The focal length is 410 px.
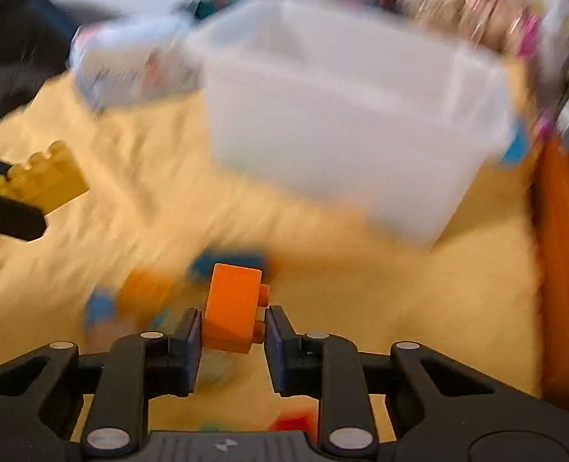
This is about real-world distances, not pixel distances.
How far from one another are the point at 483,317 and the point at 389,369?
0.26 metres

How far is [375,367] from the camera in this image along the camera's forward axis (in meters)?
0.09

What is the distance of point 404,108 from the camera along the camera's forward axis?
0.27 meters

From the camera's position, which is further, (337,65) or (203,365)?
(337,65)

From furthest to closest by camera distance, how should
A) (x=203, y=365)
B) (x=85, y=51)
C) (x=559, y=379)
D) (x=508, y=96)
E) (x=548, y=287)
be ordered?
(x=85, y=51), (x=548, y=287), (x=508, y=96), (x=559, y=379), (x=203, y=365)

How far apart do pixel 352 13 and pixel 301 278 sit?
0.28 metres

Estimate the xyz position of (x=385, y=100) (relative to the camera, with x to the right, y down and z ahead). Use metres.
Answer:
(0.072, -0.089, 0.272)

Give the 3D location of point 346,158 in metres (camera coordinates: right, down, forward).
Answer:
(0.052, -0.059, 0.334)

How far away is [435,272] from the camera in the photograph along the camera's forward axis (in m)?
0.34

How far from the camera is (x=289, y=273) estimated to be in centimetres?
32.4

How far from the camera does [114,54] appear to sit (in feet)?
1.35

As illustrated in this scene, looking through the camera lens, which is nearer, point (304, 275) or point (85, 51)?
point (304, 275)

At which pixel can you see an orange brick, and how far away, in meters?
(232, 311), 0.137 meters

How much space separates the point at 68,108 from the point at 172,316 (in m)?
0.33

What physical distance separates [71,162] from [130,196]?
0.600 feet

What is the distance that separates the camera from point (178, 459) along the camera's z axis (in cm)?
5.2

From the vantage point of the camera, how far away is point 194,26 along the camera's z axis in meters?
0.47

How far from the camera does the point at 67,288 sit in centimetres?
28.4
